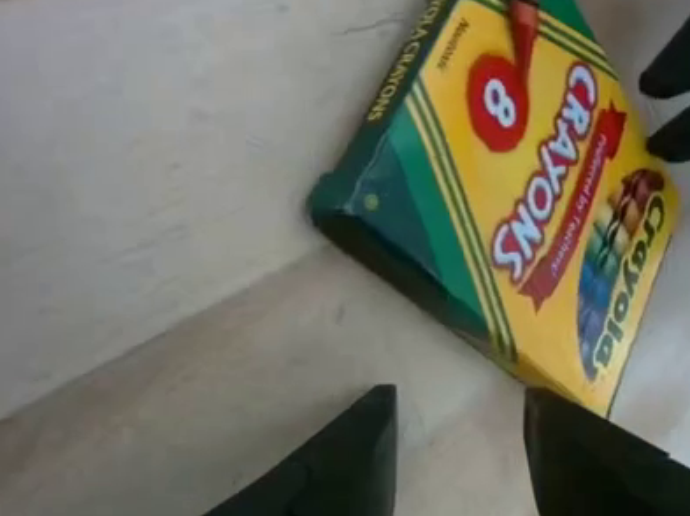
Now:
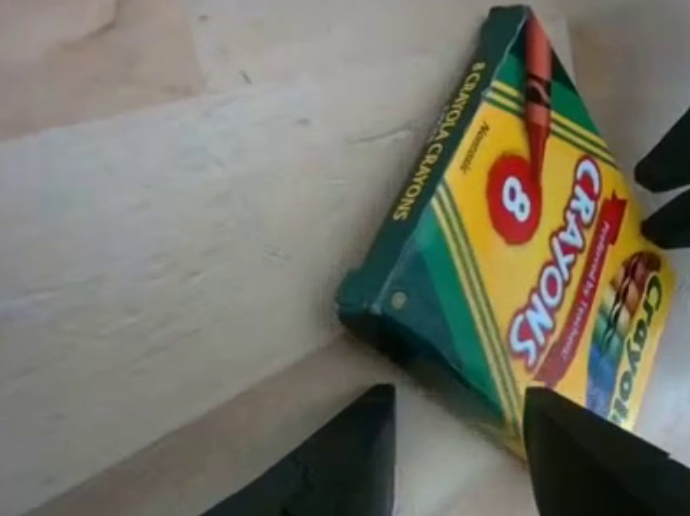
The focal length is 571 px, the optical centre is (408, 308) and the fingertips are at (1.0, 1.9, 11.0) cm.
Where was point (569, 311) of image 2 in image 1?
[560, 226]
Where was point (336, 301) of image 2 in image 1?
[309, 200]
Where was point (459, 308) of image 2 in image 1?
[437, 214]
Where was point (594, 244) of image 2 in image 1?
[589, 157]
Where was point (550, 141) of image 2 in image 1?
[538, 43]
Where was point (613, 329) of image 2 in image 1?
[609, 248]
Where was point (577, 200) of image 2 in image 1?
[570, 109]
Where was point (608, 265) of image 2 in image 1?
[605, 181]
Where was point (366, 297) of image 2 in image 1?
[338, 198]
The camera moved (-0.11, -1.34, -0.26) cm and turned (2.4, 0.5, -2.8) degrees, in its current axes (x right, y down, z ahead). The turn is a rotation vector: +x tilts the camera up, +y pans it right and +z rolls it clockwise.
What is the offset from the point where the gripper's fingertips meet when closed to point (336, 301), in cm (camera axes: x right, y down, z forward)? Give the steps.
Match in image 1: (309, 200)
Lens distortion: small
Without the rotation = (309, 200) rotated by (-2.4, -0.5, 2.8) degrees = (309, 220)
Parallax in y = 220 - 301 = -81 px
Pixels from centre = 220 - 308 = -88 px
Depth = (focal length * move down - pixels from centre * move ahead) / parallax = (571 * (-1.34) - (-88) * (-0.26)) / (-81) = (-765.14 - 22.88) / (-81) = -788.02 / (-81) = 9.7 cm
Right of the camera = (x - centre x) * depth / focal length = (336 - 408) * 9.7 / 571 = -1.2 cm
Down from the camera = (y - centre y) * depth / focal length = (301 - 308) * 9.7 / 571 = -0.1 cm
From the fingertips = (right, down, depth) - fingertips = (-1.2, -0.1, 9.7) - (1.0, 1.9, 11.0) = (-2.2, -2.0, -1.3) cm
If I closed now, would that point be between the fingertips? no
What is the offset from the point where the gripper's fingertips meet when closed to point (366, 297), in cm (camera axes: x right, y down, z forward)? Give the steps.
Match in image 1: (338, 198)
Lens distortion: small
Without the rotation = (338, 198) rotated by (-2.4, -0.5, 2.8) degrees = (338, 219)
Parallax in y = 219 - 297 = -78 px
Pixels from centre = 219 - 308 = -89 px
Depth = (focal length * move down - pixels from centre * move ahead) / parallax = (571 * (-1.34) - (-89) * (-0.26)) / (-78) = (-765.14 - 23.14) / (-78) = -788.28 / (-78) = 10.1 cm
Right of the camera = (x - centre x) * depth / focal length = (366 - 408) * 10.1 / 571 = -0.7 cm
Down from the camera = (y - centre y) * depth / focal length = (297 - 308) * 10.1 / 571 = -0.2 cm
From the fingertips = (right, down, depth) - fingertips = (-0.7, -0.2, 10.1) - (1.0, 1.9, 11.0) = (-1.7, -2.1, -0.9) cm
If I closed now, would that point be between the fingertips? no
